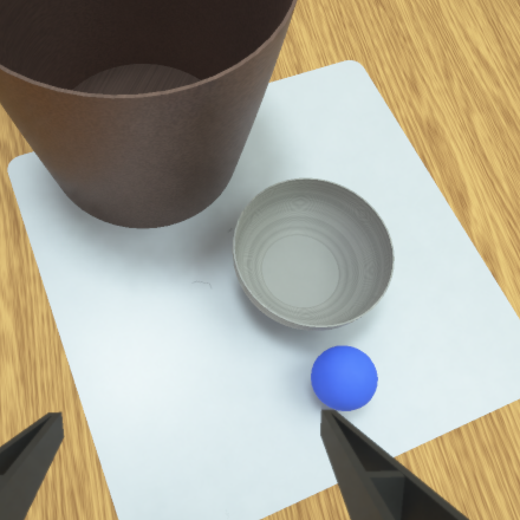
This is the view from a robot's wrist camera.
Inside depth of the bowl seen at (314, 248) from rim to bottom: 3.7 cm
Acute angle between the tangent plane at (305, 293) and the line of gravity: 90 degrees
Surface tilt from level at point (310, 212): 47 degrees
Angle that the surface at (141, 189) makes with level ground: 84 degrees
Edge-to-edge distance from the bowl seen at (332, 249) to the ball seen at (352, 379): 1.1 cm
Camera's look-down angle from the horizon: 65 degrees
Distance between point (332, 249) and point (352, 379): 10.4 cm
